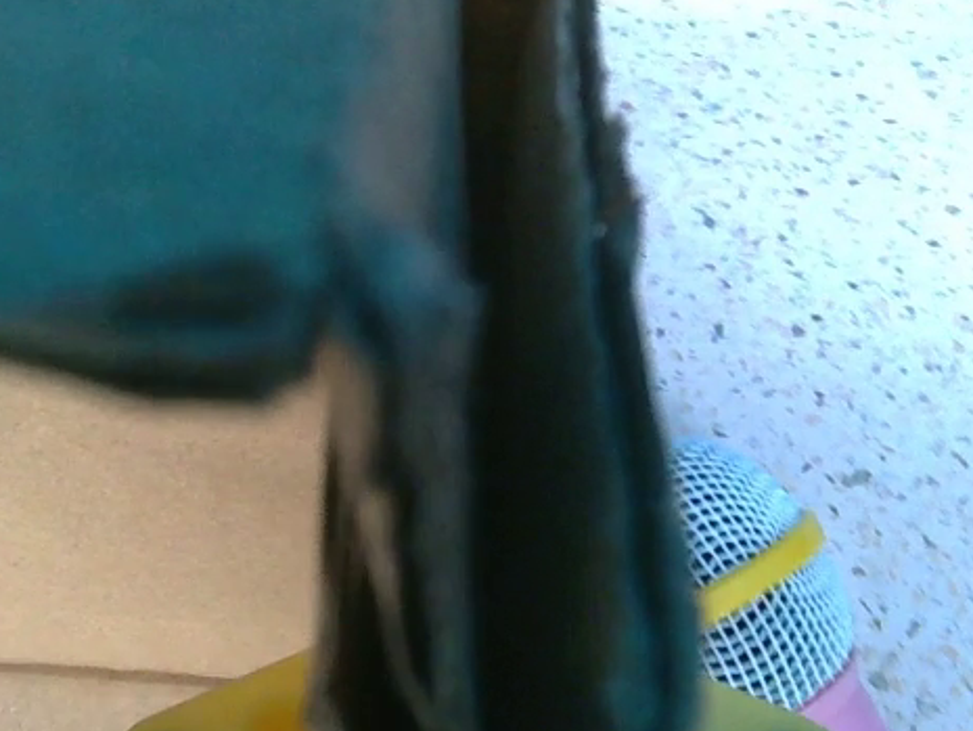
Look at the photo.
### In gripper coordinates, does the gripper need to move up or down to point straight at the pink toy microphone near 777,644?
Go down.

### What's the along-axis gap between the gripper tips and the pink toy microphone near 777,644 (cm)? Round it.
Something like 3 cm.

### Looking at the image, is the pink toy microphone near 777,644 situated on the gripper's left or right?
Confirmed: right.

